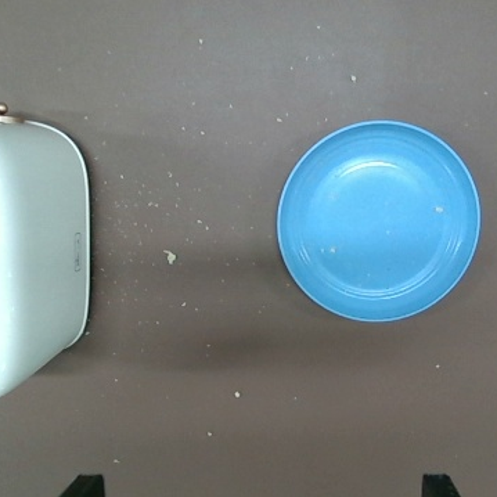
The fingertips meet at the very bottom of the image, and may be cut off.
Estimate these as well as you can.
Looking at the gripper, is the white toaster at (0, 173) off to its left or its right? Answer in JSON. -> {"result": "left"}
For a straight-on approach to the blue plate at (380, 204), what lateral and vertical repositioning does the gripper need first? Measure in cm. Answer in JSON. Use signs: + is left and down. -> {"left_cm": -9.0, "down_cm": -10.8}
What's the remaining forward stroke to the blue plate at (380, 204)? Measure in cm. Answer in JSON. -> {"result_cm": 38.5}
tcp to the white toaster at (0, 173) along the approach axis, how far
Measure in cm. Answer in JSON. -> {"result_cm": 23.3}
